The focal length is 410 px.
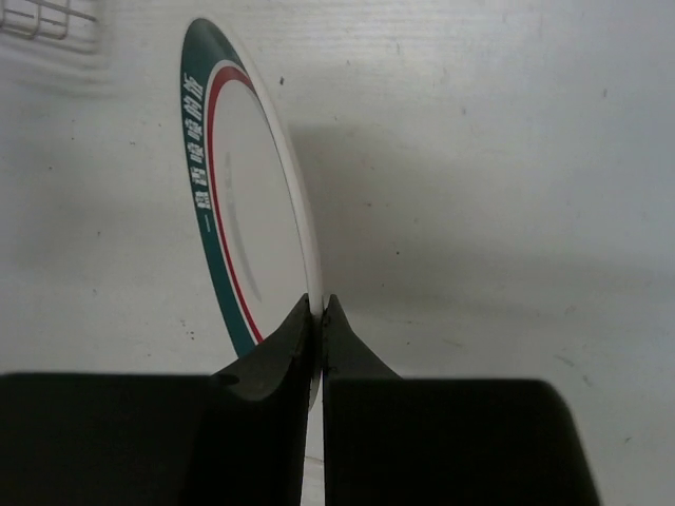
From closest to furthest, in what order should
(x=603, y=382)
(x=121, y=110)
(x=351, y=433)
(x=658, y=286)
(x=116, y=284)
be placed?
(x=351, y=433) < (x=658, y=286) < (x=603, y=382) < (x=121, y=110) < (x=116, y=284)

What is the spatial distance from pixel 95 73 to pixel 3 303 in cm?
29.5

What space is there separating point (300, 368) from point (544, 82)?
0.839 feet

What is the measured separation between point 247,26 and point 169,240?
190 millimetres

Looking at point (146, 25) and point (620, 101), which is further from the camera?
point (146, 25)

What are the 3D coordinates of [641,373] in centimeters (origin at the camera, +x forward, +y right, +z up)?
(28.5, 21.2, -8.0)

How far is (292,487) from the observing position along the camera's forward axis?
0.07 m

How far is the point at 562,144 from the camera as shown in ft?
0.86

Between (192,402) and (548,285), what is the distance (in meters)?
0.30

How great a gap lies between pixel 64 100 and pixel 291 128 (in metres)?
0.22

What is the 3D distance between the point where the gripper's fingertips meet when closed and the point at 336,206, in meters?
0.18

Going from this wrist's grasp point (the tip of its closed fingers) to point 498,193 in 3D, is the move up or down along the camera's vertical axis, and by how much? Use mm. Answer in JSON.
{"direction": "up", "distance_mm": 61}

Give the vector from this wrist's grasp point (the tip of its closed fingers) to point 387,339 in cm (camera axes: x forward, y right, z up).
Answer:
(18.6, 4.7, -4.9)

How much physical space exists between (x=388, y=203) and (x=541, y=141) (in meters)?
0.11

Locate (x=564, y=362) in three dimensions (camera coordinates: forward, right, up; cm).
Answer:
(29.9, 16.6, -7.5)

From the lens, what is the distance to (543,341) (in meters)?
0.30

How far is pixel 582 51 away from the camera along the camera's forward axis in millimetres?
245

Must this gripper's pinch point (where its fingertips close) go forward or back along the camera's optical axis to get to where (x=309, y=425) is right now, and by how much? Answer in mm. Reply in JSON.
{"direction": "back", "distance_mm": 104}

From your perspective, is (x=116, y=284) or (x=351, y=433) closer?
(x=351, y=433)

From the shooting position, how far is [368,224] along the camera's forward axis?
1.024ft

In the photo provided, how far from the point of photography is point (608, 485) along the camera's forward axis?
12.40 inches

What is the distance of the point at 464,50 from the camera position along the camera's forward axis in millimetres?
263

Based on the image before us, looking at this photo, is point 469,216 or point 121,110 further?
point 121,110

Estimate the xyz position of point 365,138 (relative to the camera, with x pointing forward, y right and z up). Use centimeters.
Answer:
(29.6, 2.0, 8.7)

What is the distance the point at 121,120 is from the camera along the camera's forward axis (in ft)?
1.15

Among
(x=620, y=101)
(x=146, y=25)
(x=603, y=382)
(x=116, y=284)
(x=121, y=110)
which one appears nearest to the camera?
(x=620, y=101)

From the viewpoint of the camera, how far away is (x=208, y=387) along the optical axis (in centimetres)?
3.6
